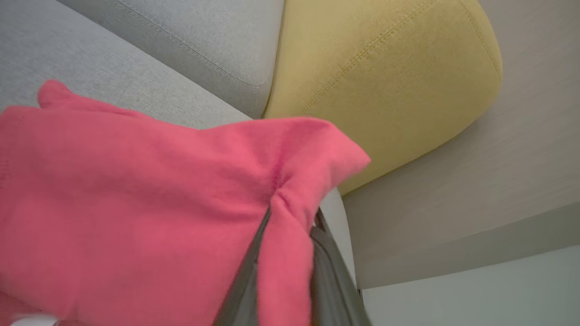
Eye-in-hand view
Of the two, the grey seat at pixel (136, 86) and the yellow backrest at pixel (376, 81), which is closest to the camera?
the grey seat
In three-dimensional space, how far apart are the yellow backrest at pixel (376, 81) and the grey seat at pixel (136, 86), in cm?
about 33.2 cm
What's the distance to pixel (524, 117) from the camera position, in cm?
about 38.0 cm
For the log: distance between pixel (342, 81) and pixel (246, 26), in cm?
about 32.6 cm
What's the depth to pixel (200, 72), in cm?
about 39.3 cm
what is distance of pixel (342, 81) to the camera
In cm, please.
about 36.8 cm
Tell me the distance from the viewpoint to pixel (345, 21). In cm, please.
about 38.9 cm
